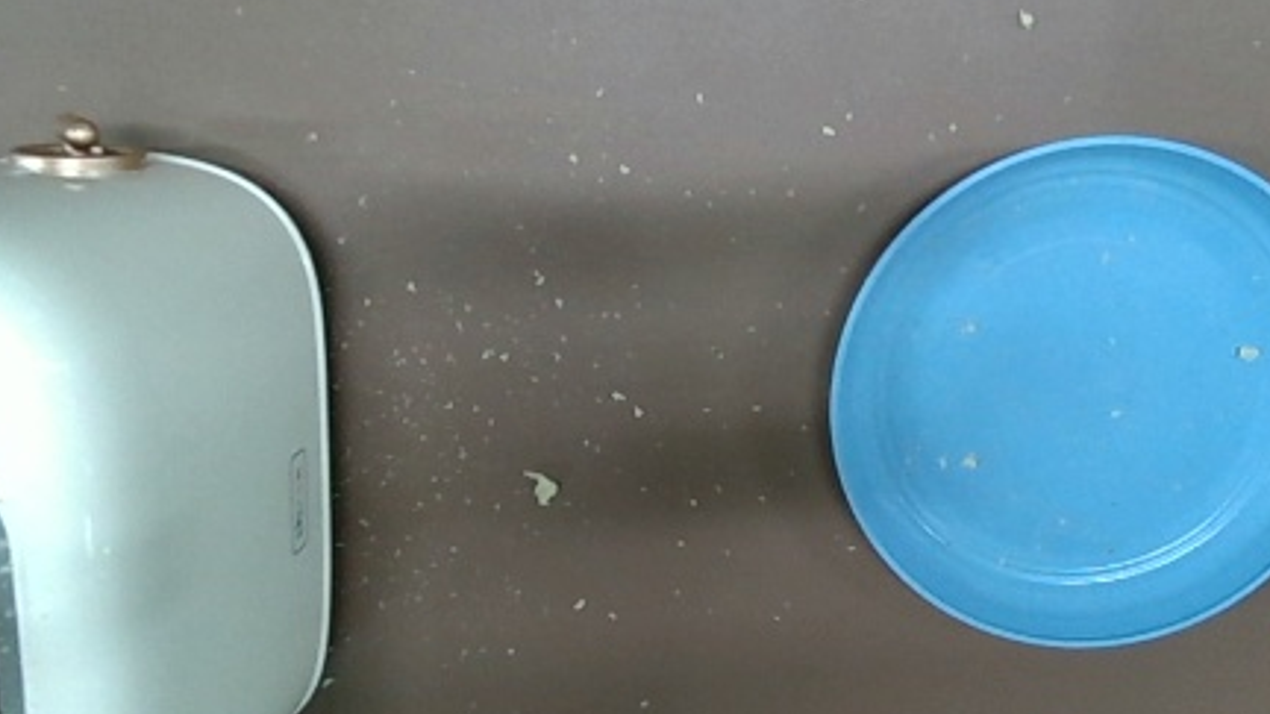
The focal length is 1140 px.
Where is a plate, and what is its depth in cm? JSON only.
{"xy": [1100, 368], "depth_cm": 43.7}
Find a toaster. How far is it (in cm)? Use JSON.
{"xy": [74, 530], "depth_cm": 28.1}
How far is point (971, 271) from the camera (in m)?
0.425
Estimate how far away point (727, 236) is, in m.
0.427
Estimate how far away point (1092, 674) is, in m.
0.475
